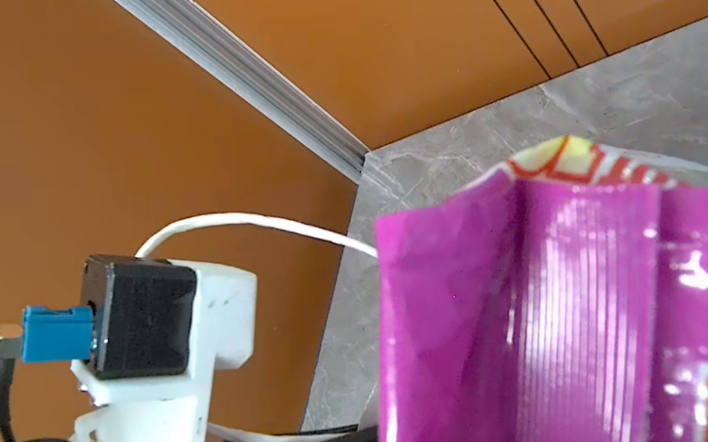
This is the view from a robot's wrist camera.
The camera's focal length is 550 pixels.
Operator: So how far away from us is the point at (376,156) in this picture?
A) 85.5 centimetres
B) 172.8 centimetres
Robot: A) 85.5 centimetres
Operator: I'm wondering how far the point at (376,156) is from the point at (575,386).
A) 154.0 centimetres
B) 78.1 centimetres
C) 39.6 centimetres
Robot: B) 78.1 centimetres
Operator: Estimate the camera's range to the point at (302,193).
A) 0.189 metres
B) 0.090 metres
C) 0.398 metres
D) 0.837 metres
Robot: D) 0.837 metres
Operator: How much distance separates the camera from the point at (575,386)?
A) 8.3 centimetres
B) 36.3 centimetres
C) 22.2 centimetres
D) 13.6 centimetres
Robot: A) 8.3 centimetres
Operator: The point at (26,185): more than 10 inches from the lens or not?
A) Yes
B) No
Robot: A) Yes
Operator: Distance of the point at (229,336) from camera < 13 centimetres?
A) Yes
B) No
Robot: B) No
